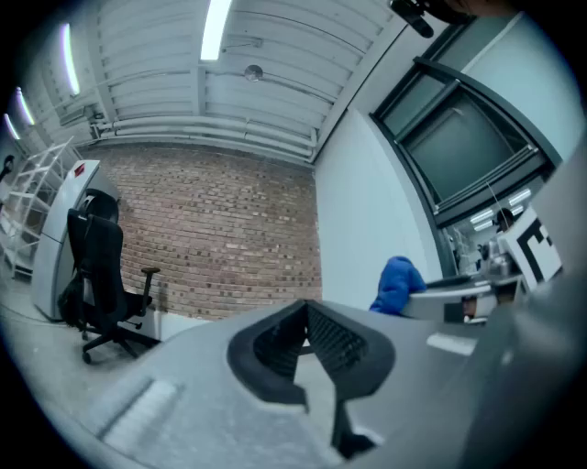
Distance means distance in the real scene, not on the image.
What distance separates point (x=382, y=264) from point (x=293, y=235)? I get 0.93m.
Find out if point (x=292, y=322) is farther than 0.16m from the camera
(Y/N) N
What is the distance between the camera and point (x=293, y=235)? Maybe 1.50m.
Please estimate how far point (x=238, y=198) lies from point (x=271, y=168). That's roughly 0.66m.
